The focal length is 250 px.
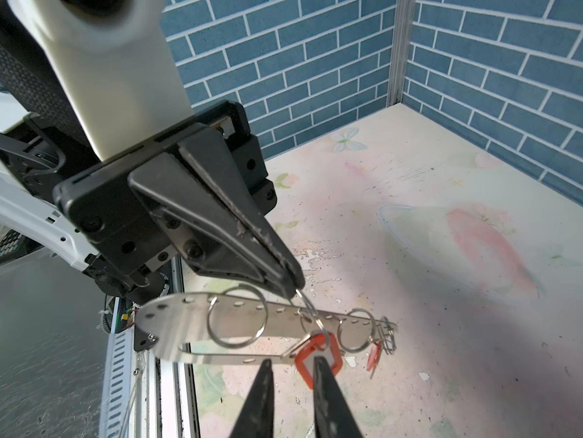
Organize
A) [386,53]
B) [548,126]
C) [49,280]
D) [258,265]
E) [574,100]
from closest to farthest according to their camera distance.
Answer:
[258,265], [574,100], [548,126], [49,280], [386,53]

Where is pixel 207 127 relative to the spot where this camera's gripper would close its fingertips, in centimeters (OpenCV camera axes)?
(-3.6, -9.2, 1.9)

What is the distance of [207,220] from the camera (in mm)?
90

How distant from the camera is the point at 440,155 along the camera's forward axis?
0.58 meters

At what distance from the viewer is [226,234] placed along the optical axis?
0.290 ft

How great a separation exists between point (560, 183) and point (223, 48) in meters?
0.72

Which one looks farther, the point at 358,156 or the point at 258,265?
the point at 358,156

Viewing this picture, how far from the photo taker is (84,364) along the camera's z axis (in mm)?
413

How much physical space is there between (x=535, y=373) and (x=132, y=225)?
1.508 feet

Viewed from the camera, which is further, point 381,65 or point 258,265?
point 381,65

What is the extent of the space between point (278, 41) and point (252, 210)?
2.034 ft

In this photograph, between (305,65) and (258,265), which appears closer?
(258,265)

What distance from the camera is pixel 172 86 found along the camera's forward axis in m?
0.11

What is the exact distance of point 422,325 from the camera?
0.36m

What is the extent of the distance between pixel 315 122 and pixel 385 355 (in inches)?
23.99

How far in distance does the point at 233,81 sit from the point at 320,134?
0.30 meters

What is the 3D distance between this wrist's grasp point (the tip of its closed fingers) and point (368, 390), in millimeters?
298

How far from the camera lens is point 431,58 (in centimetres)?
64.0

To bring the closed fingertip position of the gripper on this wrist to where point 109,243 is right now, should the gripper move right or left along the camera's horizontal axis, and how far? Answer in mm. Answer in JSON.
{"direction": "left", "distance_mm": 75}

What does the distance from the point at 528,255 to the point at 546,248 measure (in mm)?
33

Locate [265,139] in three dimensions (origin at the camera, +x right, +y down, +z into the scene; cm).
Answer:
(-7.3, -21.2, 71.9)

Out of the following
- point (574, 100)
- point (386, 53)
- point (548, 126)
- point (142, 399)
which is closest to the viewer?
point (142, 399)

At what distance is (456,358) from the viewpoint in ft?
1.07

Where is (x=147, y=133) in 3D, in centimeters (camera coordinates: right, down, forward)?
(-6.4, -3.5, 11.1)

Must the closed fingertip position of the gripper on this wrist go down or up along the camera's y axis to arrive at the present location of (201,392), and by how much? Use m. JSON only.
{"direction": "down", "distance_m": 0.187}

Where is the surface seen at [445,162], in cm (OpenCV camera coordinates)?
(34.6, -11.7, 56.1)

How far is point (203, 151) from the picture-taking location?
0.340 ft
